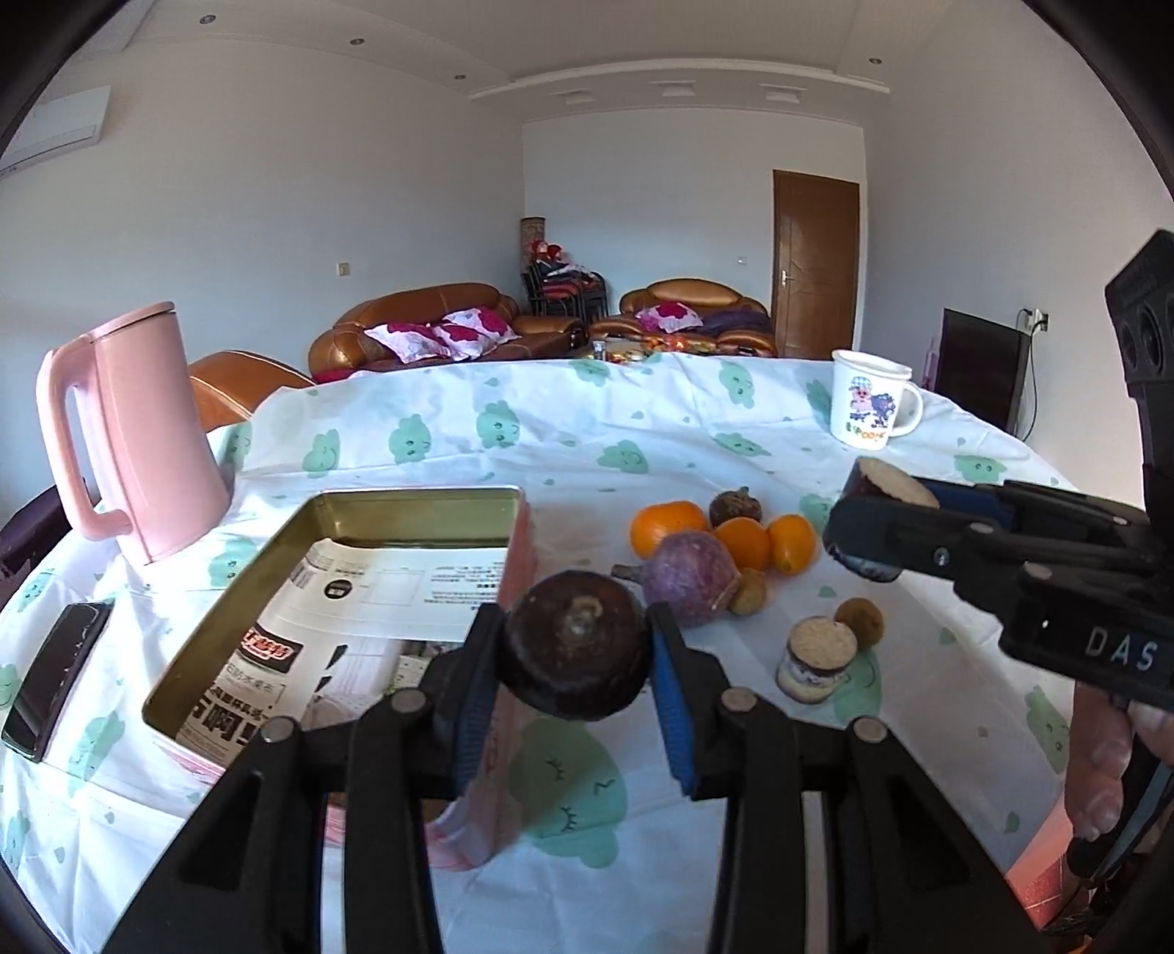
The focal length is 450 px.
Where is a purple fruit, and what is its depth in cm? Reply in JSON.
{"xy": [690, 577], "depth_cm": 19.8}
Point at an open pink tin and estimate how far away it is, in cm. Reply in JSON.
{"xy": [514, 566], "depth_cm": 21.3}
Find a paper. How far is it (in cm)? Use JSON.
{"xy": [382, 588], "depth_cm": 25.2}
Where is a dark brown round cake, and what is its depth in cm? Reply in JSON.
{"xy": [577, 655], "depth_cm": 9.9}
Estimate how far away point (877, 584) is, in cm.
23.5
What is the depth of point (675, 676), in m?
0.087
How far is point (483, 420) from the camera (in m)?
0.450
